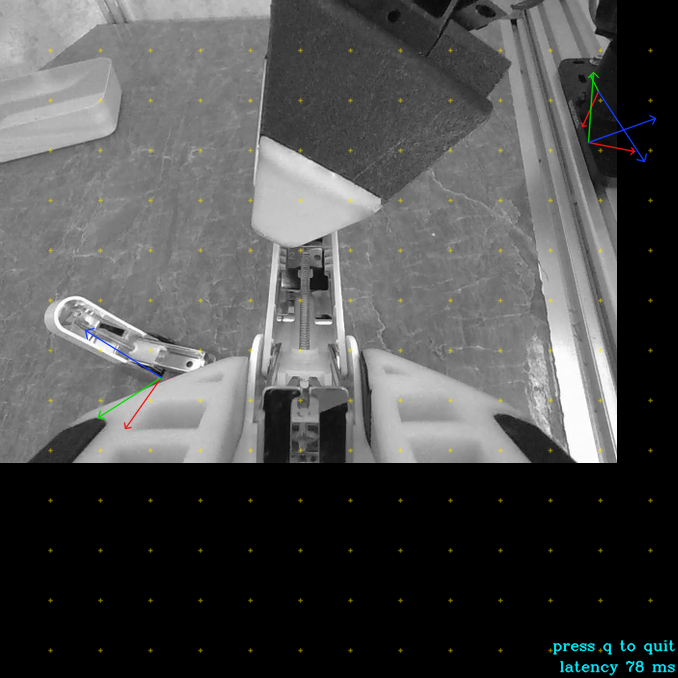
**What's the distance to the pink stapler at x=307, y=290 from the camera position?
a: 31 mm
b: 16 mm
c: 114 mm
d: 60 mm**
c: 114 mm

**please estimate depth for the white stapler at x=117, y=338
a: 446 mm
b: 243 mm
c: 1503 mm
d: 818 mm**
b: 243 mm

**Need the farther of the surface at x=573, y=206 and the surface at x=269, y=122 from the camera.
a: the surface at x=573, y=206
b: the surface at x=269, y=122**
a: the surface at x=573, y=206

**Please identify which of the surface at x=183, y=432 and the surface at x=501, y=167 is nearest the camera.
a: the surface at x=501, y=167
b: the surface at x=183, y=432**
b: the surface at x=183, y=432

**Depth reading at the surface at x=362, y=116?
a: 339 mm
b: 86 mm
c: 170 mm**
b: 86 mm

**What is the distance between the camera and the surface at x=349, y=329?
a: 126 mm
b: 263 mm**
b: 263 mm

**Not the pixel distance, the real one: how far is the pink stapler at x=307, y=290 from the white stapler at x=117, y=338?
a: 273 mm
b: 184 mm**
b: 184 mm

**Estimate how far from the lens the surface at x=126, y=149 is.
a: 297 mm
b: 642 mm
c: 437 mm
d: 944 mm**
c: 437 mm

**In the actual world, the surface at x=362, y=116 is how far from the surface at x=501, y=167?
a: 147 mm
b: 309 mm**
b: 309 mm

